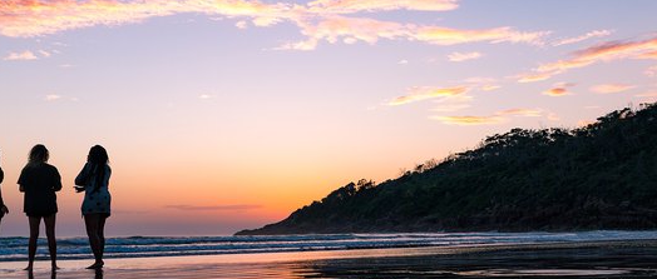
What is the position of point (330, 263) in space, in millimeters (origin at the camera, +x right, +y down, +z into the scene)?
(33, 2133, 12895)

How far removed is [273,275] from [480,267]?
2.96 m

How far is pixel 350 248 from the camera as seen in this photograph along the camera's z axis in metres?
23.9

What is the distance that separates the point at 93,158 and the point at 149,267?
205 centimetres

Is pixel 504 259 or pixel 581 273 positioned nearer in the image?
pixel 581 273

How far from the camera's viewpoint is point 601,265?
10131mm

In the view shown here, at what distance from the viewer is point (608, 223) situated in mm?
71154

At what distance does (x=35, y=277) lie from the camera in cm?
983

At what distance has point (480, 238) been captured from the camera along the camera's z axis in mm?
33335

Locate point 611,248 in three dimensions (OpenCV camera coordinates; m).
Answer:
(6.68, 2.58, 17.67)

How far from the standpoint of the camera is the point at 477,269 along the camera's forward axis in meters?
9.87

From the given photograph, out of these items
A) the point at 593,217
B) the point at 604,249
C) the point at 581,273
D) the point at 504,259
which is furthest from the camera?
the point at 593,217

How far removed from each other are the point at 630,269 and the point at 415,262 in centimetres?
409

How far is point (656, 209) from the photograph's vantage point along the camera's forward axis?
240 ft

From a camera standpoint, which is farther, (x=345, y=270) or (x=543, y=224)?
(x=543, y=224)

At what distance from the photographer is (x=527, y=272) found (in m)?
9.08

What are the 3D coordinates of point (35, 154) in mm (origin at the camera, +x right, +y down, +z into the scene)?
(-4770, 246, 12312)

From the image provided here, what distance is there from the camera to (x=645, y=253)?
1422cm

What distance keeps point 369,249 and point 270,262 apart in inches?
324

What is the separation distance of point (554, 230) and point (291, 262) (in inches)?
2607

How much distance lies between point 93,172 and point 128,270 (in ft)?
6.88

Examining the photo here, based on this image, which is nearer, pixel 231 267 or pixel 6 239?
pixel 231 267

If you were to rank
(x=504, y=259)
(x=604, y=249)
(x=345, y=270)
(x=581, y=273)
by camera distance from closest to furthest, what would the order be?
1. (x=581, y=273)
2. (x=345, y=270)
3. (x=504, y=259)
4. (x=604, y=249)
